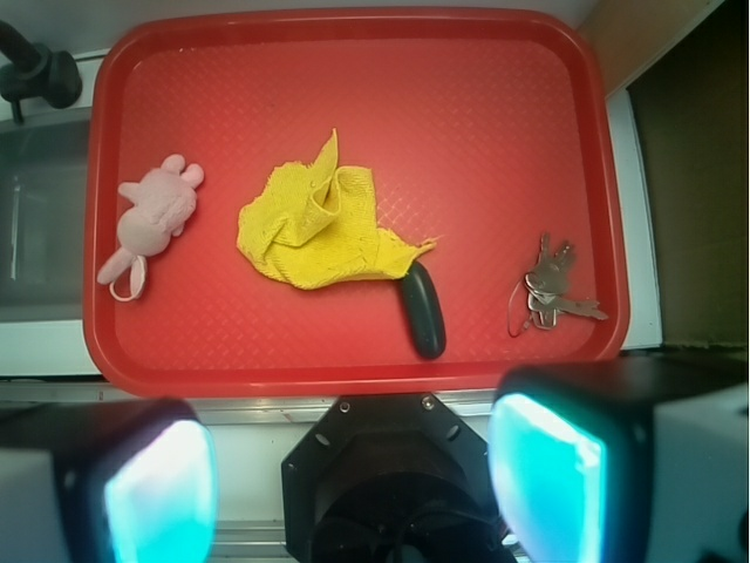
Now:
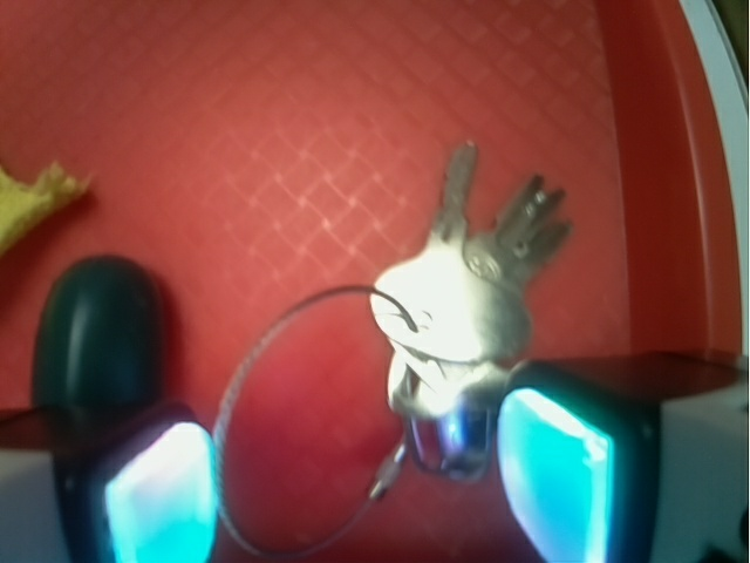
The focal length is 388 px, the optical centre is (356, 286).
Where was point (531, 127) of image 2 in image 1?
[564, 225]
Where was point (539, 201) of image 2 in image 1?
[567, 248]
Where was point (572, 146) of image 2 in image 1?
[577, 230]
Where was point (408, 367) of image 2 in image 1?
[533, 297]
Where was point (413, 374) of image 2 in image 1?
[534, 299]
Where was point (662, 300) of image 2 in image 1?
[604, 276]
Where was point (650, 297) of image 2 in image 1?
[601, 276]
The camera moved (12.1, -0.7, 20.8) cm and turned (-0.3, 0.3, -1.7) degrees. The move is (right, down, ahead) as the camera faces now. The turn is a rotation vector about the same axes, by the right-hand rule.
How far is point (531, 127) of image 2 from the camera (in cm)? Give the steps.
Match in image 1: (564, 225)
Lens distortion: small
Without the rotation = (564, 225) rotated by (0.3, -0.3, 1.7) degrees = (563, 229)
Parallax in y = 229 - 127 = 102 px
Pixels from centre = 229 - 286 = -57 px
Depth = (focal length · move down - pixels from centre · move ahead) / parallax = (388 · (-0.7) - (-57) · 20.8) / 102 = (-271.6 - (-1185.6)) / 102 = 914 / 102 = 9.0 cm
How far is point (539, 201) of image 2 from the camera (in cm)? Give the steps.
Match in image 1: (567, 248)
Lens distortion: small
Without the rotation = (567, 248) rotated by (0.3, -0.3, 1.7) degrees = (566, 252)
Parallax in y = 252 - 201 = 51 px
Pixels from centre = 252 - 286 = -34 px
Depth = (focal length · move down - pixels from centre · move ahead) / parallax = (388 · (-0.7) - (-34) · 20.8) / 51 = (-271.6 - (-707.2)) / 51 = 435.6 / 51 = 8.5 cm
